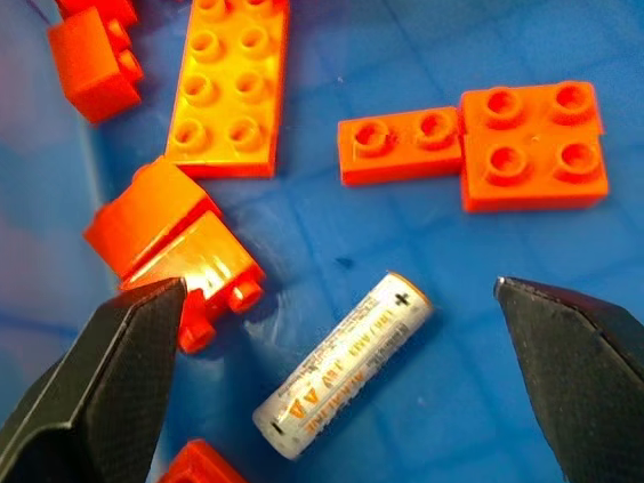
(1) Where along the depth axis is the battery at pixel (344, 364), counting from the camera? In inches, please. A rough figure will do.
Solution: Estimated at 4 inches.
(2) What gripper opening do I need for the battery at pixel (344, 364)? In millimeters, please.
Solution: Best guess: 14 millimeters.
